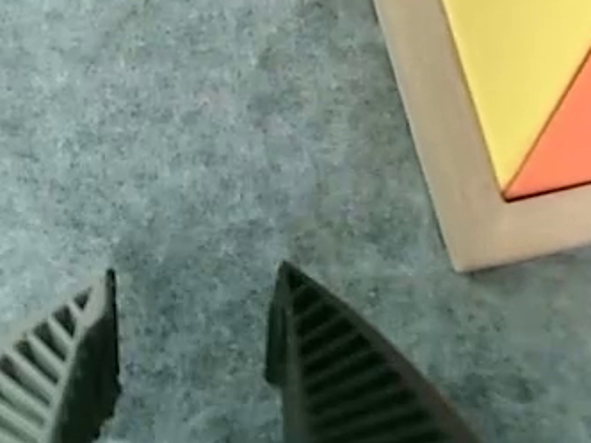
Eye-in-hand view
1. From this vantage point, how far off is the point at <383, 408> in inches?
approximately 4.0 inches
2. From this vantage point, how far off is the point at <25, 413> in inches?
approximately 3.8 inches
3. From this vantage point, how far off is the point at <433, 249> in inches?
approximately 6.2 inches
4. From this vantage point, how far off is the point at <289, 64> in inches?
approximately 6.4 inches
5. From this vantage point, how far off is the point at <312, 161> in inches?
approximately 6.3 inches
